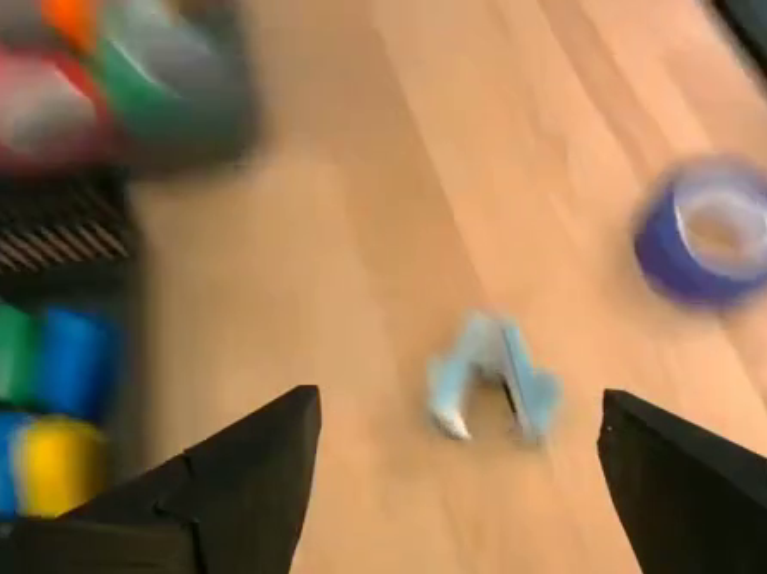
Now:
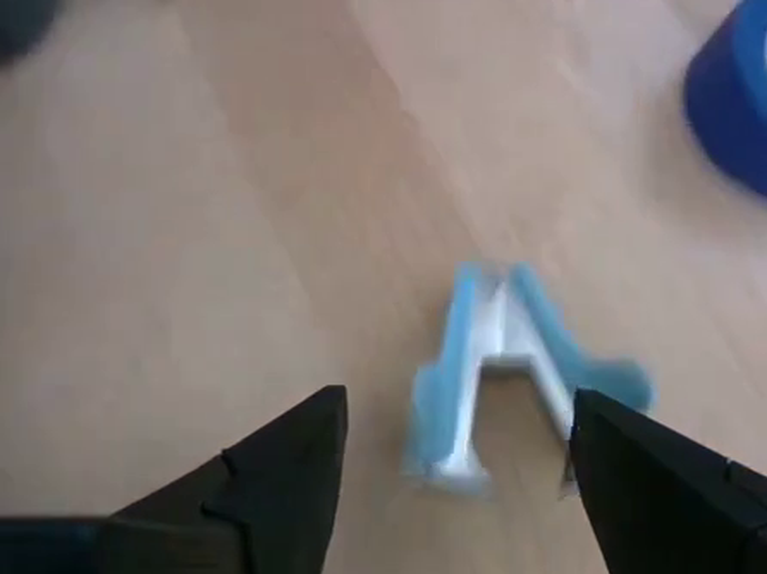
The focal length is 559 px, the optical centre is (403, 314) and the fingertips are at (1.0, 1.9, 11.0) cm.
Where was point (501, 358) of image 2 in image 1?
[486, 364]
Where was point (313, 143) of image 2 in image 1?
[398, 236]
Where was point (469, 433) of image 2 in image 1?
[459, 403]
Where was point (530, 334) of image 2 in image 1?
[505, 354]
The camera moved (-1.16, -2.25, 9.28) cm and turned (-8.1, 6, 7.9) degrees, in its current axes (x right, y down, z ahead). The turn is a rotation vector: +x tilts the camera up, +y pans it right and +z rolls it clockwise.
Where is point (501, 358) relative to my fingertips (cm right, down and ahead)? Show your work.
In image 1: (486, 364)
Lens distortion: small
With the camera's turn undone = (486, 364) rotated by (8.1, -6, -7.9) degrees = (427, 277)
Disparity in y = 277 - 358 = -81 px
Pixels from centre = 277 - 314 = -37 px
Depth = (focal length · move down - pixels from centre · move ahead) / disparity = (559 · (-2.25) - (-37) · 9.28) / (-81) = (-1257.75 - (-343.36)) / (-81) = -914.39 / (-81) = 11.3 cm
Right of the camera = (x - centre x) · depth / focal length = (501 - 403) · 11.3 / 559 = 2.0 cm
Down from the camera = (y - centre y) · depth / focal length = (358 - 314) · 11.3 / 559 = 0.9 cm
Offset = (right, down, depth) - fingertips = (2.0, 0.9, 11.3) - (1.0, 1.9, 11.0) = (1.0, -1.0, 0.3) cm
Between the fingers? maybe
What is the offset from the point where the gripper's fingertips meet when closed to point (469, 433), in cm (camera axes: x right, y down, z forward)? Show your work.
In image 1: (459, 403)
Lens distortion: small
With the camera's turn undone = (459, 403) rotated by (8.1, -6, -7.9) degrees = (406, 319)
Disparity in y = 319 - 433 = -114 px
Pixels from centre = 319 - 314 = 5 px
Depth = (focal length · move down - pixels from centre · move ahead) / disparity = (559 · (-2.25) - 5 · 9.28) / (-114) = (-1257.75 - 46.4) / (-114) = -1304.15 / (-114) = 11.4 cm
Right of the camera = (x - centre x) · depth / focal length = (469 - 403) · 11.4 / 559 = 1.3 cm
Down from the camera = (y - centre y) · depth / focal length = (433 - 314) · 11.4 / 559 = 2.4 cm
Offset = (right, down, depth) - fingertips = (1.3, 2.4, 11.4) - (1.0, 1.9, 11.0) = (0.3, 0.5, 0.4) cm
Between the fingers? yes
